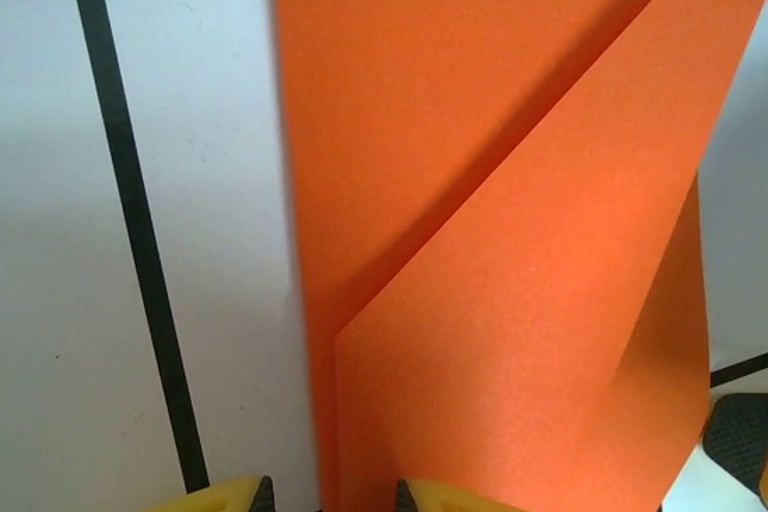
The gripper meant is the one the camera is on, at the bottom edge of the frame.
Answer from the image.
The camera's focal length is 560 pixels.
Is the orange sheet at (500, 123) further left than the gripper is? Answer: no
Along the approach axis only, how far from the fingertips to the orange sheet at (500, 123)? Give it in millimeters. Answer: 34mm
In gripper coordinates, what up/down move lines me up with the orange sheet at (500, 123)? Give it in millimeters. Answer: 57mm up
